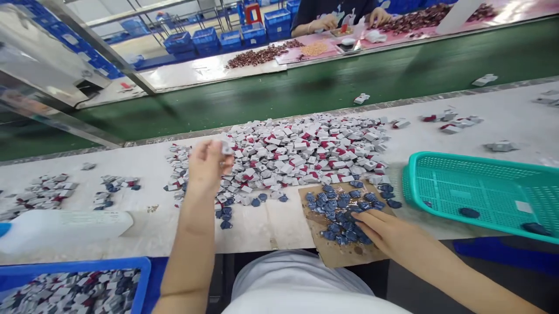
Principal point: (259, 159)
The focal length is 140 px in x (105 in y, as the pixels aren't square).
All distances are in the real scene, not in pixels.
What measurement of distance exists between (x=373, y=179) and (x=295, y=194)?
0.17 m

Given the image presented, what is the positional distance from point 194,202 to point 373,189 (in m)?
0.35

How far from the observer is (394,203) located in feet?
0.88

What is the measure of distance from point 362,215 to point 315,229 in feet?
0.30

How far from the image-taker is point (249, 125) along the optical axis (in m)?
0.37

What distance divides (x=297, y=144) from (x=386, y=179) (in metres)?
0.21

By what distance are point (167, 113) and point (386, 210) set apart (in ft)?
3.46

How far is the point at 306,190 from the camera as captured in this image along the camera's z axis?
312mm

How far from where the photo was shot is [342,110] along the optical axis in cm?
42.8

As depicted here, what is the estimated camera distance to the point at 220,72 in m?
0.73

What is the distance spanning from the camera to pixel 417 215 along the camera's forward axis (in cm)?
26.2

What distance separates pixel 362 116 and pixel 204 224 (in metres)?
0.50

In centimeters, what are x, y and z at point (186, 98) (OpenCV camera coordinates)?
(-39.2, -43.3, 73.8)

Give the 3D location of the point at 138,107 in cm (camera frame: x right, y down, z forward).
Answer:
(-67.3, -37.9, 76.2)

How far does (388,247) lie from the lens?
0.18 m

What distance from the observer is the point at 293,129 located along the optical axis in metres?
0.33

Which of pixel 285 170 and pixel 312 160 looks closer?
pixel 285 170

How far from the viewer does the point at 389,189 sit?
28.2 cm

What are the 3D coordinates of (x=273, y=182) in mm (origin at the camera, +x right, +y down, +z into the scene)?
(28, 66, 290)
